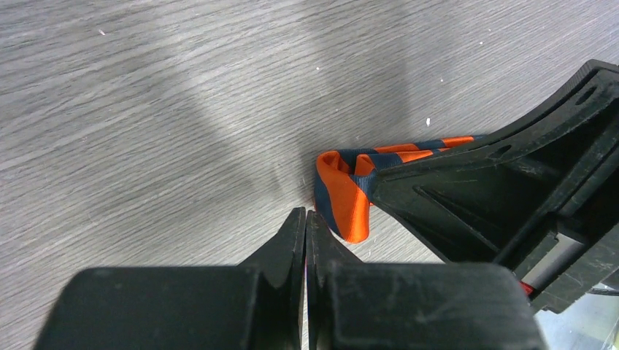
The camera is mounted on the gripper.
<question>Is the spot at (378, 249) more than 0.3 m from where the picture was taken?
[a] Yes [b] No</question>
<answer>b</answer>
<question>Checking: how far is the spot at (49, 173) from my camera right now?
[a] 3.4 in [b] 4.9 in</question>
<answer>b</answer>
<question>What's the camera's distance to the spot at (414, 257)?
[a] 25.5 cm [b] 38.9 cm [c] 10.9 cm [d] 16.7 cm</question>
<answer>a</answer>
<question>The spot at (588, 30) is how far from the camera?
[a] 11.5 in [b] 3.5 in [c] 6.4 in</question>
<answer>a</answer>
